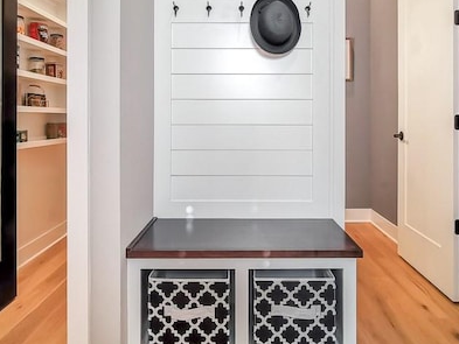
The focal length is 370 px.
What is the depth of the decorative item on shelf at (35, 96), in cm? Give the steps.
Endpoints: (23, 101), (48, 101)
Actual size ≈ 18.2 cm
Size in the image = 48 - 23 = 25 px
Distance = focal length * actual size / size in the image = 370 * 18.2 / 25 = 269.4 cm
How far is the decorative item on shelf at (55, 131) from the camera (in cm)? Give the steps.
Endpoints: (44, 130), (66, 130)
Actual size ≈ 17.9 cm
Size in the image = 66 - 44 = 22 px
Distance = focal length * actual size / size in the image = 370 * 17.9 / 22 = 301.0 cm
